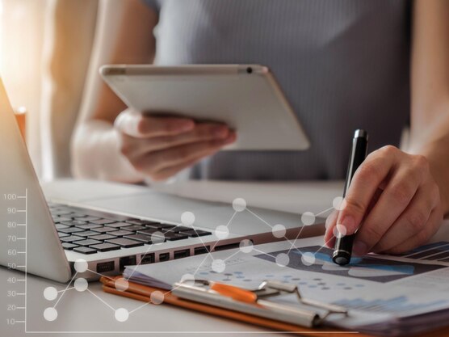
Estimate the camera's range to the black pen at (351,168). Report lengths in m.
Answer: 0.894m
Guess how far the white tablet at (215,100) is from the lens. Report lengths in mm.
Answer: 1128mm
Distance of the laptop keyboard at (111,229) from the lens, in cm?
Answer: 86.9cm
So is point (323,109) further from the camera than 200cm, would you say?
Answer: nope
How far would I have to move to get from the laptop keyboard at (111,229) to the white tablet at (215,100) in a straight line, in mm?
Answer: 302mm
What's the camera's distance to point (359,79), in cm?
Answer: 148.1cm
